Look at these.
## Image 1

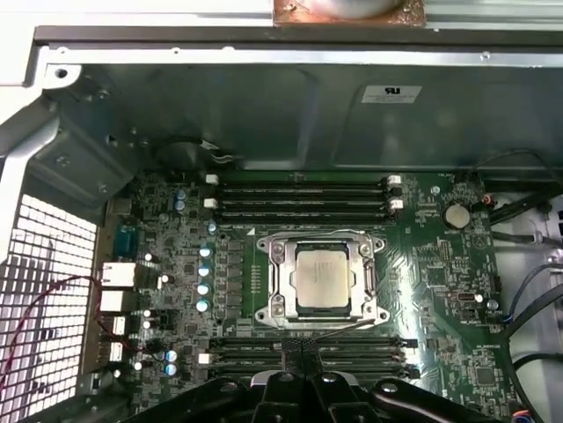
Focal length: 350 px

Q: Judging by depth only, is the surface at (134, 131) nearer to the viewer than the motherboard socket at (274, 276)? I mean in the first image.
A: Yes.
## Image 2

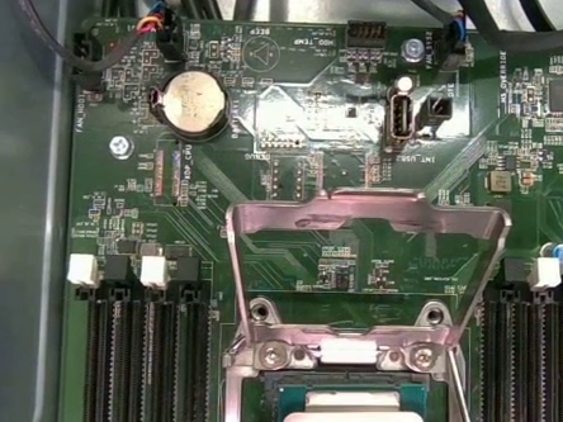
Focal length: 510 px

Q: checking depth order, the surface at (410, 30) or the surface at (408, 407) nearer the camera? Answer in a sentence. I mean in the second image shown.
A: The surface at (408, 407) is closest.
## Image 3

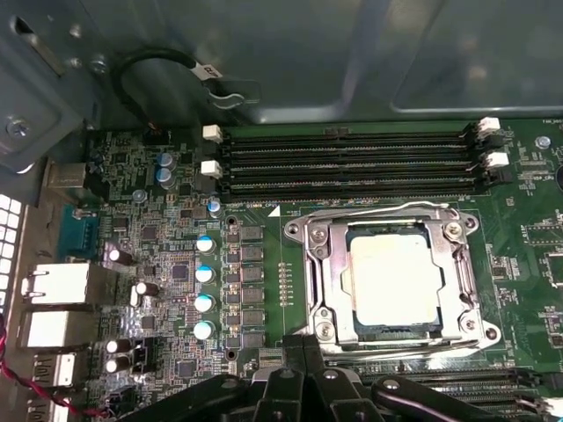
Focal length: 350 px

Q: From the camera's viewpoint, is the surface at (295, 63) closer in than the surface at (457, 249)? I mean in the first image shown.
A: Yes.
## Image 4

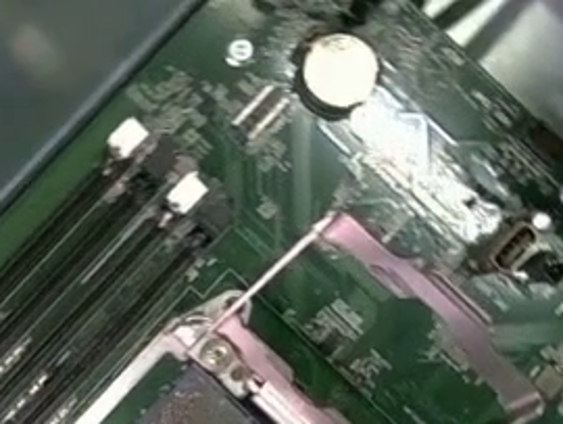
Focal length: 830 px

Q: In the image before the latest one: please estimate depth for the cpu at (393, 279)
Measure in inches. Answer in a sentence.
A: The cpu at (393, 279) sits about 6.6 inches away.
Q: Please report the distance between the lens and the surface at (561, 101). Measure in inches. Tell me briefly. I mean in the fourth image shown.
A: Looks like 10.1 inches.
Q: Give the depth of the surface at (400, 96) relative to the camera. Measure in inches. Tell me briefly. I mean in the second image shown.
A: 6.1 inches.
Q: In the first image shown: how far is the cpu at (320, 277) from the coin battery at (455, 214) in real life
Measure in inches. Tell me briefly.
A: Roughly 4.9 inches in a straight line.
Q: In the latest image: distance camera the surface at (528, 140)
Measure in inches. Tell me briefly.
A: Roughly 9.5 inches.
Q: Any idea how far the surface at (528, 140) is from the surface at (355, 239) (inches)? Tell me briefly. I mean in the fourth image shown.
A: Estimated: 2.2 inches.
